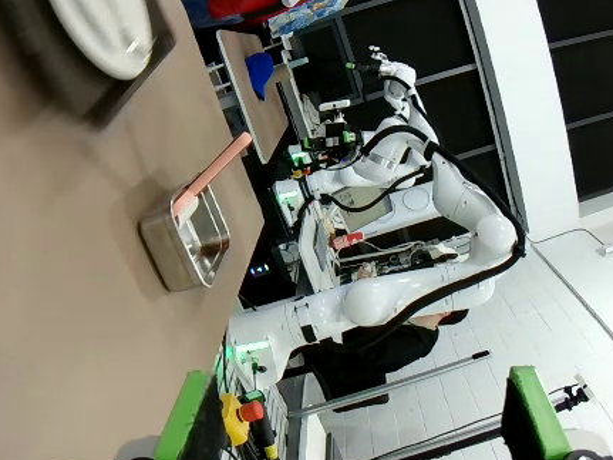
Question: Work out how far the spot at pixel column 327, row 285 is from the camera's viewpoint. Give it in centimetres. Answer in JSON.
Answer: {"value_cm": 263}

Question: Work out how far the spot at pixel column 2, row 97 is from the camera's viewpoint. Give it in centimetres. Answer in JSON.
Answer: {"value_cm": 42}

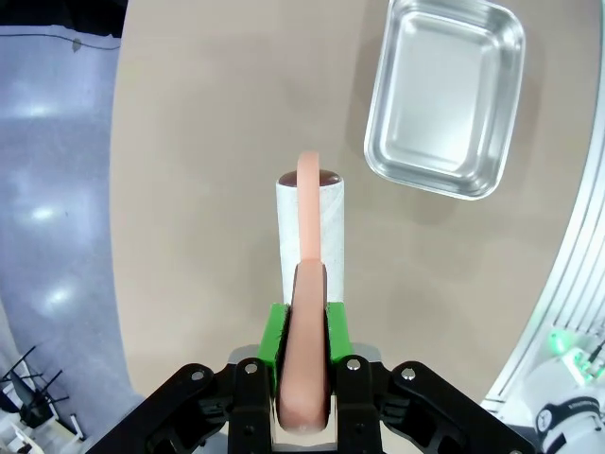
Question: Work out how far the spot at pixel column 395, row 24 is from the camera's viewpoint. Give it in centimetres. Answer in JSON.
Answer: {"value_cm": 27}

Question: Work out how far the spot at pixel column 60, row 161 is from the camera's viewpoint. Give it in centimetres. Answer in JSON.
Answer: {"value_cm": 163}

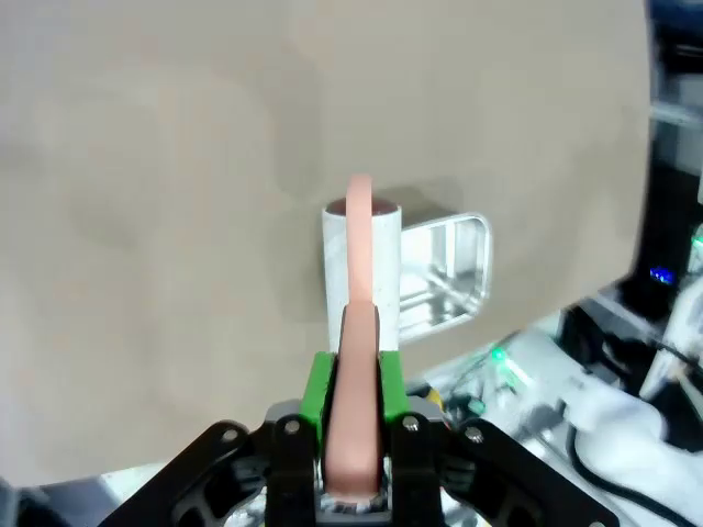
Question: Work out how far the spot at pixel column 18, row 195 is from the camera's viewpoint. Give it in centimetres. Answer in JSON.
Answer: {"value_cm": 27}

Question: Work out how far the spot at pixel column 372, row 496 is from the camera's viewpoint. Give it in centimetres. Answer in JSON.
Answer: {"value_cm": 10}

